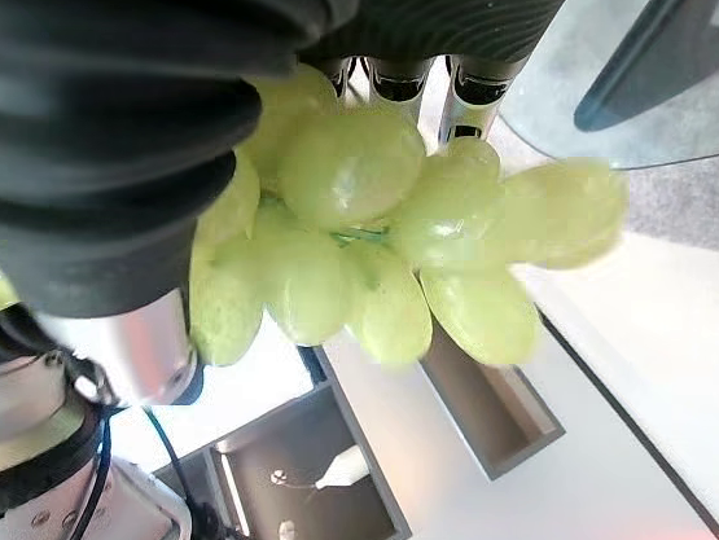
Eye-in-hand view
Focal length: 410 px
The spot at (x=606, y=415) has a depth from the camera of 132.4 centimeters.
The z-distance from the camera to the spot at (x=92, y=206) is 6.7 centimeters.
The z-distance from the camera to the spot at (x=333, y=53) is 9.8 centimeters.
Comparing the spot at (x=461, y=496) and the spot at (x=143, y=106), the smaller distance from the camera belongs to the spot at (x=143, y=106).
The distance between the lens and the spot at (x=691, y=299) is 102.1 centimeters.
